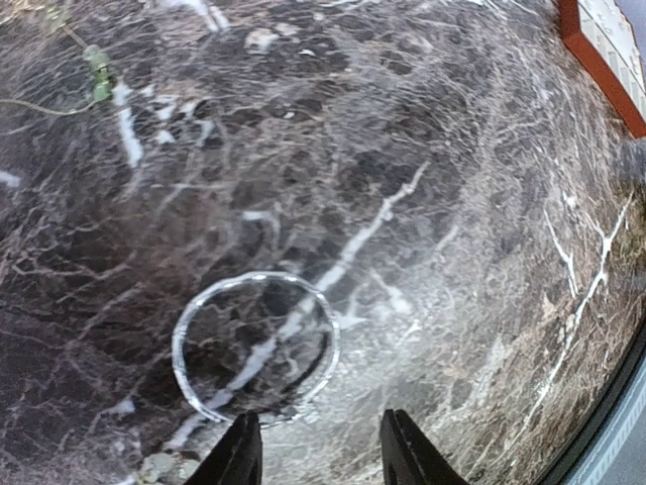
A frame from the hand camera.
In this picture, how far from the camera is pixel (52, 243)? Answer in mm.

109 mm

What's the depth of pixel (58, 17) in this frame? Answer in mm.

109 mm

Between pixel (309, 348) and pixel (103, 273), which is further from where the shot was taken?

pixel (309, 348)

Is pixel (431, 74) farther from the camera than pixel (20, 163), or is it the other way around?

pixel (431, 74)

Give the 3D distance separating pixel (20, 163) and pixel (309, 348). Answer in mm.

146 mm

please estimate depth for pixel (168, 178)
Answer in mm.

125 mm

